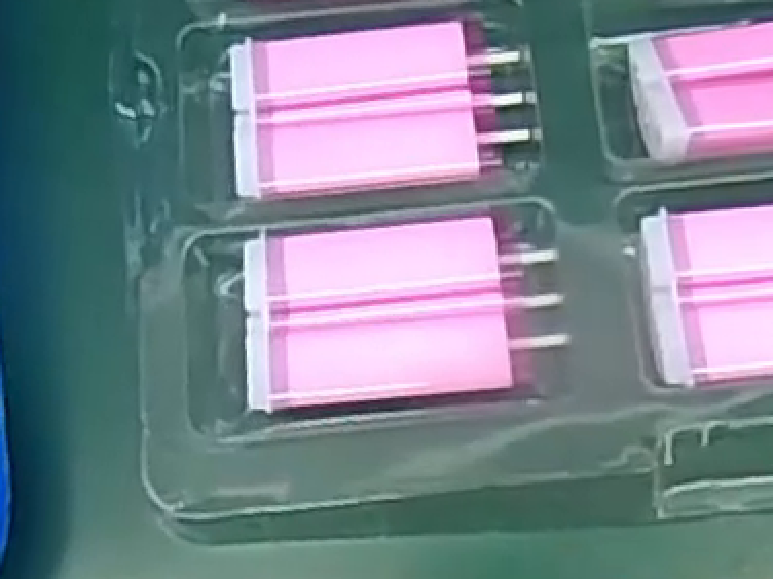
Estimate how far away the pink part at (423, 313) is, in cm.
29.5
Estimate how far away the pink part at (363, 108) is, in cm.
31.7
